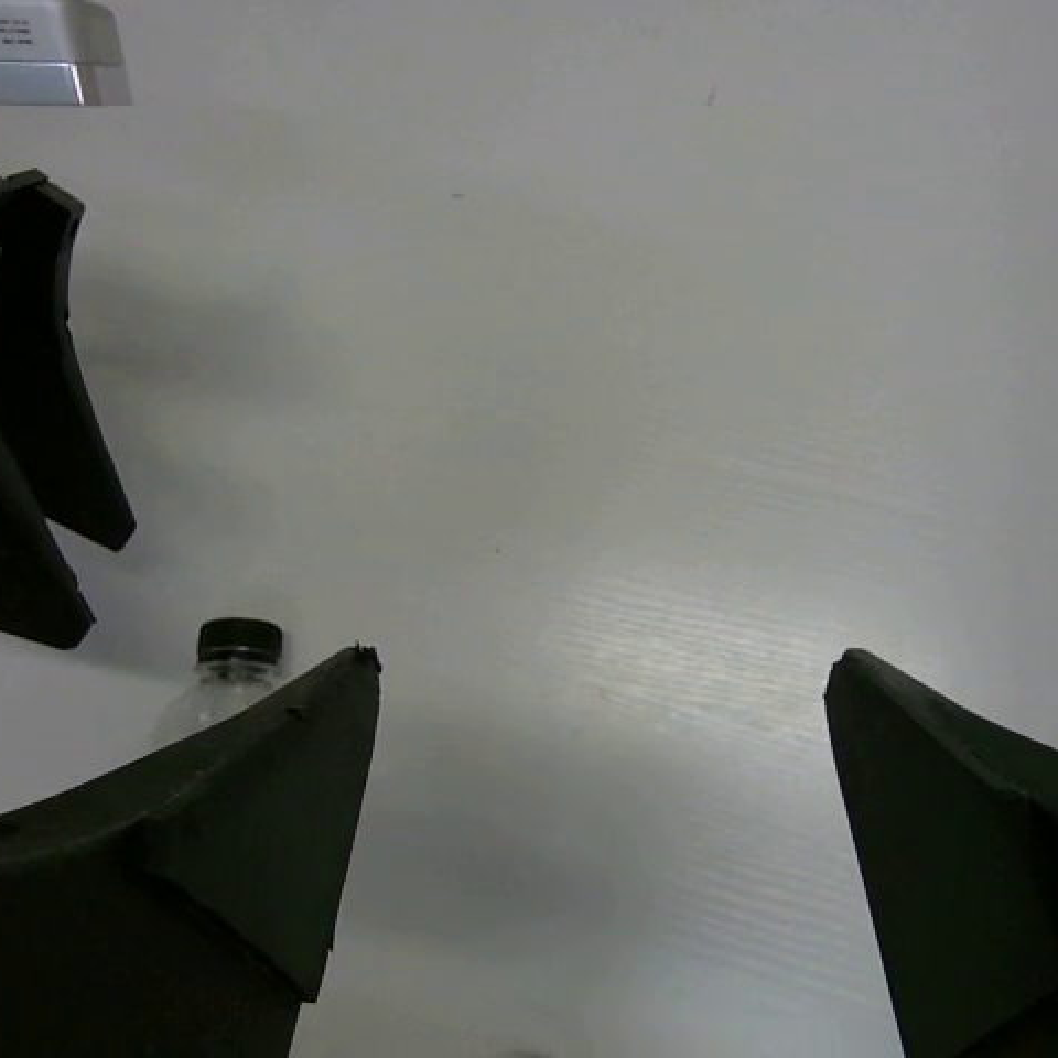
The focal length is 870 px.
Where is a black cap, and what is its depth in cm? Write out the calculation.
Position in the image: (228, 638)
Edges: (199, 640), (283, 640)
Size in the image = 283 - 199 = 84 px
Real size ≈ 3.1 cm
Depth = focal length · real size / size in the image = 870 · 3.1 / 84 = 32.1 cm
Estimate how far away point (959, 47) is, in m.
0.418
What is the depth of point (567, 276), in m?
0.396
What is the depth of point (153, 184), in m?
0.407
